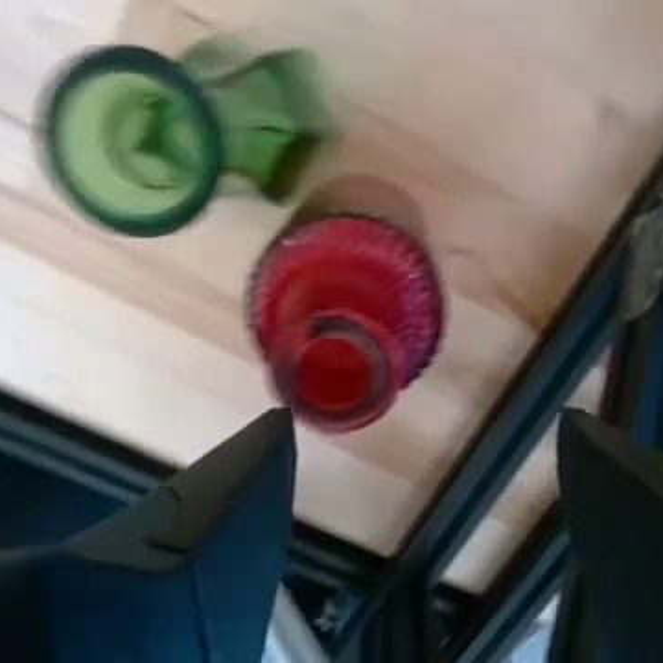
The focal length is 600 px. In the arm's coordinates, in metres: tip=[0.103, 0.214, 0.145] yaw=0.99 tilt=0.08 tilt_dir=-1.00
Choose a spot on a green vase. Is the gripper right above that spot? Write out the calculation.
Green vase: pixel (161, 126)
Going straight down, the gripper lands at: (419, 222)
Gap right in the image ≈ -0.058 m
Gap up in the image ≈ 0.050 m
Image right, in the arm's axes = (cos(yaw), sin(yaw)) = (cos(0.99), sin(0.99)) = (0.549, 0.836)
Image up, in the arm's axes = (-sin(yaw), cos(yaw)) = (-0.836, 0.549)
Move = gap right · image right + gap up · image up = -0.058 · (0.549, 0.836) + 0.050 · (-0.836, 0.549) = (-0.074, -0.021) m
Goal = tip + move = (0.103, 0.214) + (-0.074, -0.021) = (0.029, 0.193) m
Distance to move = √((-0.074)² + (-0.021)²) = 0.077 m
Lined up (within 0.02 m)? 0.077 ≥ 0.02, so no
